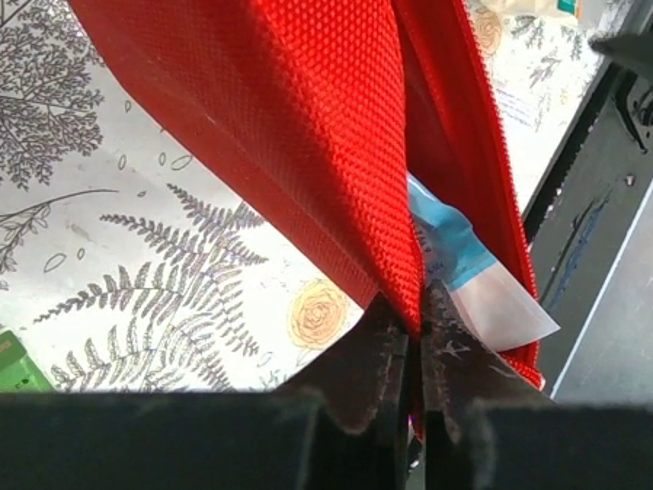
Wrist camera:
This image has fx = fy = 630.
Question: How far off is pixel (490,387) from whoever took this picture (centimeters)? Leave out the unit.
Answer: 8.2

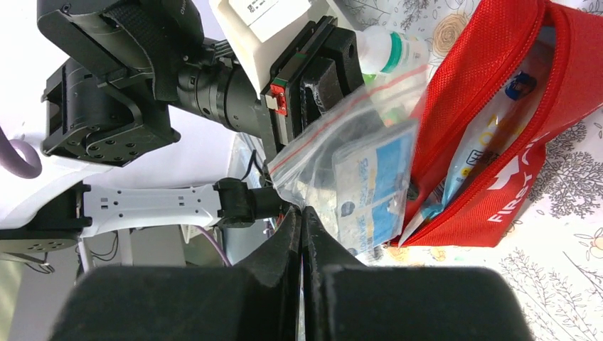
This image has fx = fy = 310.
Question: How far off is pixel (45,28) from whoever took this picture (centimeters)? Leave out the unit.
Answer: 15.2

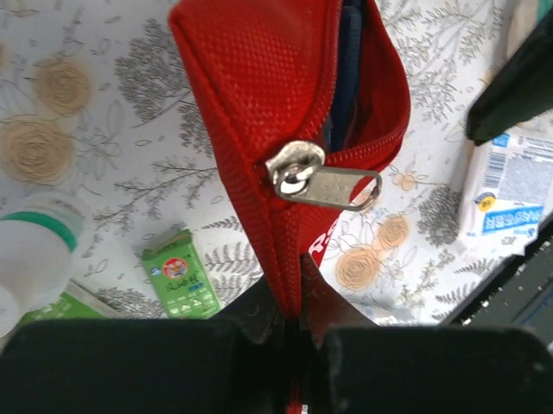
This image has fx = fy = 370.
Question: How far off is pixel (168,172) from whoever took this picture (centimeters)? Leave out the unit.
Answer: 24.5

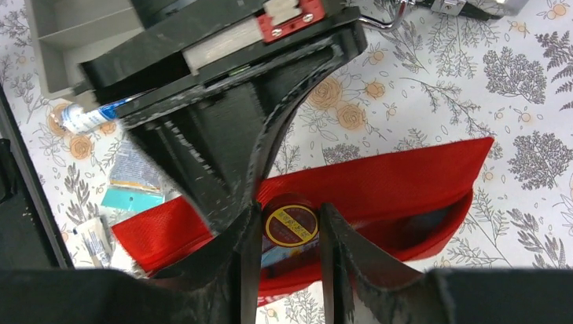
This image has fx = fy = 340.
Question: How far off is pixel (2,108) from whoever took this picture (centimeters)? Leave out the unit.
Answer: 41.6

